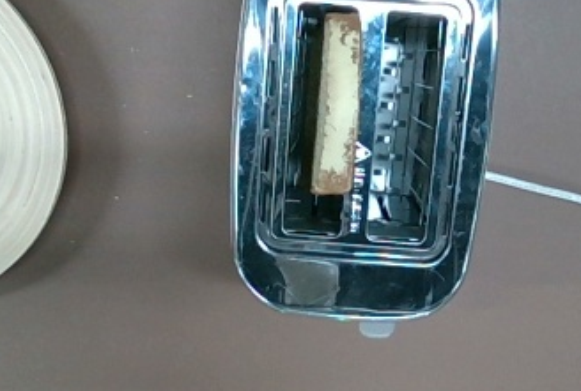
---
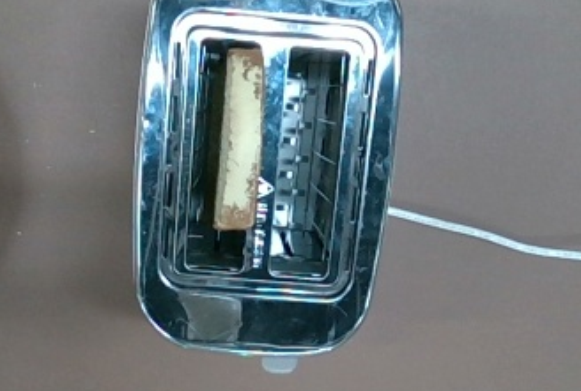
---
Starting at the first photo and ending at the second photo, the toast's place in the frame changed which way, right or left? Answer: left
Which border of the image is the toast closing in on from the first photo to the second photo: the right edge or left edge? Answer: left edge
